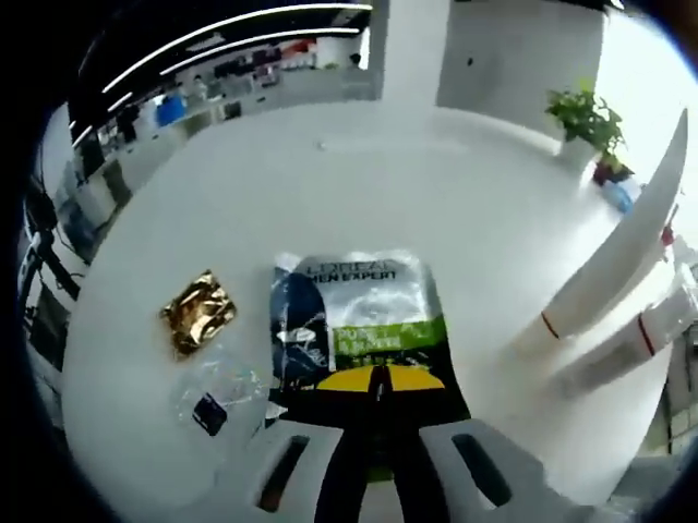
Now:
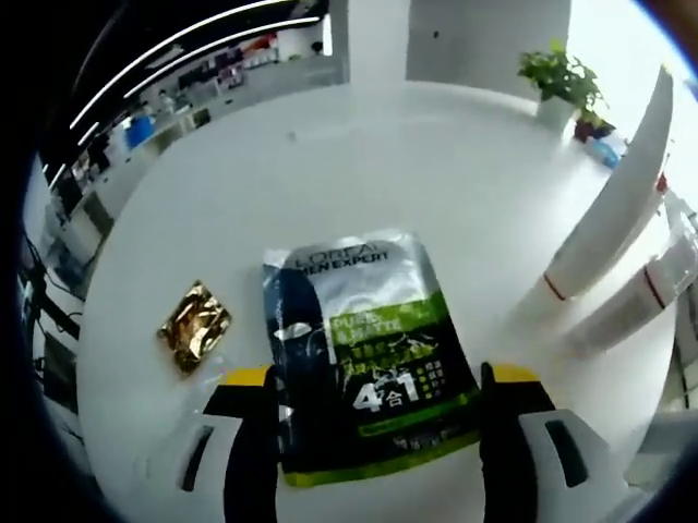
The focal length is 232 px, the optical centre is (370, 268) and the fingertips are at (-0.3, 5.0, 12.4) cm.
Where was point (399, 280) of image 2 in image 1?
[404, 300]
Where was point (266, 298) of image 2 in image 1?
[273, 299]
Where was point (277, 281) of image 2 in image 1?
[286, 285]
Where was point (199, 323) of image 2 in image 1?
[203, 310]
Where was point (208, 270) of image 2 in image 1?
[220, 263]
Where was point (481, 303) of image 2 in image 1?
[480, 332]
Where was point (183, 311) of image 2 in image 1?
[189, 296]
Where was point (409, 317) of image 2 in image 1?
[409, 336]
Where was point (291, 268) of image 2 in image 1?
[302, 274]
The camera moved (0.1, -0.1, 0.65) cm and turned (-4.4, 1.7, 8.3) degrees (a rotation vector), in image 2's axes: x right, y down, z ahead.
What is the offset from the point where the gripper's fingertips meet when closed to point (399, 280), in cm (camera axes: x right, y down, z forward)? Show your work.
In image 1: (404, 300)
Lens distortion: small
Without the rotation = (404, 300) rotated by (4.4, -1.7, -8.3) degrees = (400, 277)
Parallax in y = 277 − 280 = -3 px, too small to triangulate
Depth ≈ 15.1 cm
Right of the camera = (x − centre x) × depth ÷ focal length = (399 − 370) × 15.1 ÷ 232 = 1.9 cm
Down from the camera = (y − centre y) × depth ÷ focal length = (280 − 268) × 15.1 ÷ 232 = 0.8 cm
From the fingertips = (right, down, depth) − fingertips = (1.9, 0.8, 15.1) − (-0.3, 5.0, 12.4) = (2.2, -4.2, 2.7) cm
Would closing now pinch that exact spot? no
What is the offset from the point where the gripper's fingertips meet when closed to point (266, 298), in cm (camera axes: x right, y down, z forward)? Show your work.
In image 1: (273, 299)
Lens distortion: small
Without the rotation = (273, 299) rotated by (4.4, -1.7, -8.3) degrees = (270, 296)
Parallax in x = 270 − 266 = 4 px, too small to triangulate
Depth ≈ 14.5 cm
Right of the camera ≈ -7.0 cm
Down from the camera ≈ 2.0 cm
From the fingertips = (right, down, depth) − fingertips = (-7.0, 2.0, 14.5) − (-0.3, 5.0, 12.4) = (-6.7, -3.0, 2.1) cm
Would closing now pinch that exact spot? no
